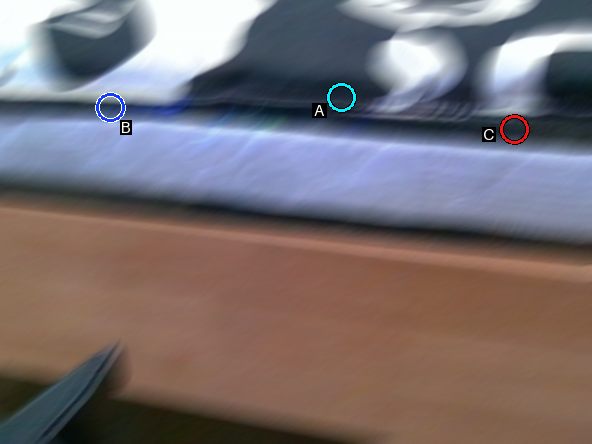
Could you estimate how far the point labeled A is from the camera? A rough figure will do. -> 31 centimetres
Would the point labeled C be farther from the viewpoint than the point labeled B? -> no
